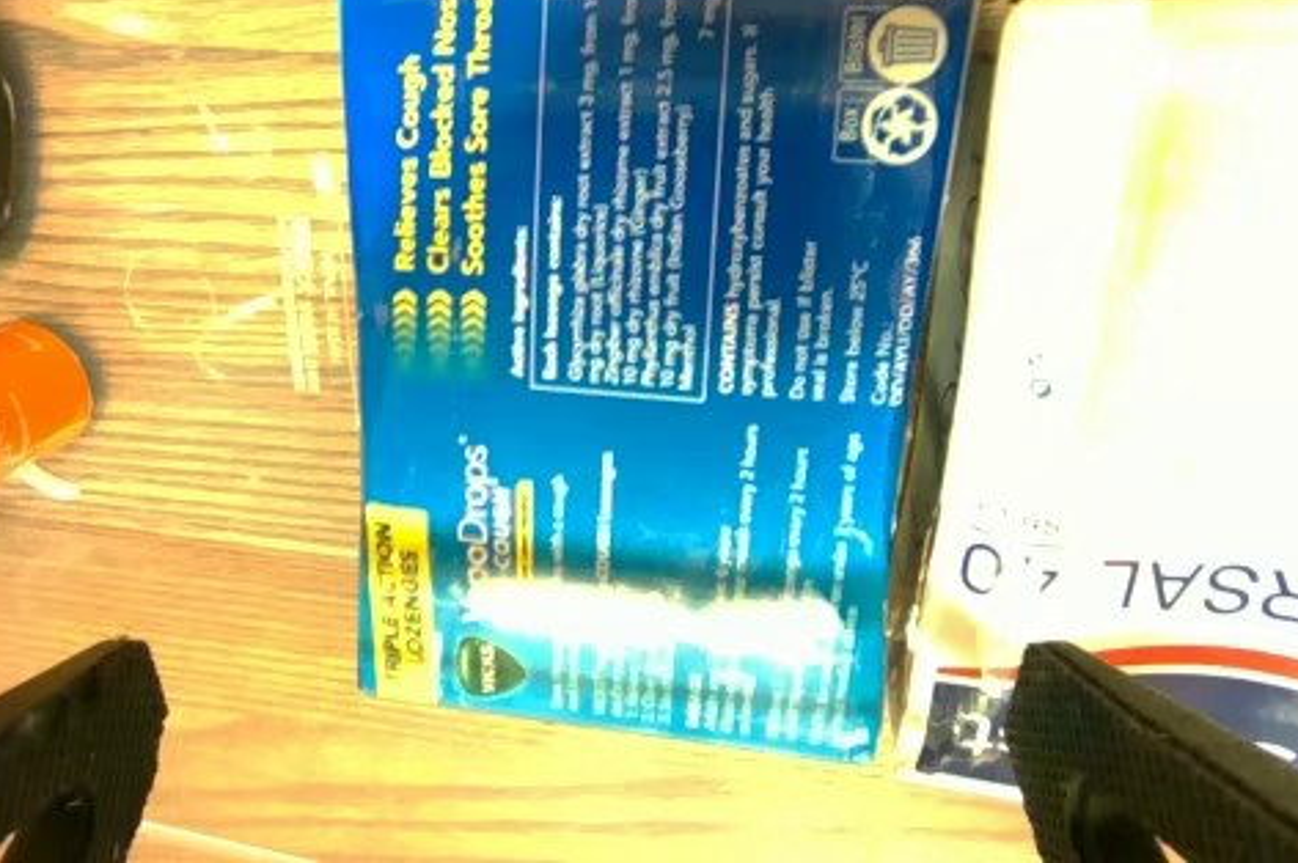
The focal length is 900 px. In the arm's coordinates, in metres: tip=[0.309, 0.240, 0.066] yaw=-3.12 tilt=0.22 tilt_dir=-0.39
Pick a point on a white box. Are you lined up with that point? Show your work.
White box: pixel (1211, 369)
Going straight down, the gripper lands at: (626, 515)
Offset right in the picture: about 0.068 m
Offset up in the picture: about 0.031 m
Picture right, in the arm's axes = (cos(yaw), sin(yaw)) = (cos(-3.12), sin(-3.12)) = (-1.000, -0.022)
Picture up, in the arm's axes = (-sin(yaw), cos(yaw)) = (0.022, -1.000)
Move = offset right * picture right + offset up * picture up = 0.068 * (-1.000, -0.022) + 0.031 * (0.022, -1.000) = (-0.067, -0.032) m
Target = tip + move = (0.309, 0.240) + (-0.067, -0.032) = (0.242, 0.208) m
Distance to move = sqrt((-0.067)^2 + (-0.032)^2) = 0.074 m
Lined up (within 0.02 m)? 0.074 >= 0.02, so no
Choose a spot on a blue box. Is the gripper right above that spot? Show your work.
Blue box: pixel (650, 344)
Going straight down, the gripper lands at: (626, 515)
Offset right in the picture: about 0.003 m
Offset up in the picture: about 0.026 m
Picture right, in the arm's axes = (cos(yaw), sin(yaw)) = (cos(-3.12), sin(-3.12)) = (-1.000, -0.022)
Picture up, in the arm's axes = (-sin(yaw), cos(yaw)) = (0.022, -1.000)
Move = offset right * picture right + offset up * picture up = 0.003 * (-1.000, -0.022) + 0.026 * (0.022, -1.000) = (-0.002, -0.026) m
Target = tip + move = (0.309, 0.240) + (-0.002, -0.026) = (0.307, 0.214) m
Distance to move = sqrt((-0.002)^2 + (-0.026)^2) = 0.026 m
Lined up (within 0.02 m)? 0.026 >= 0.02, so no
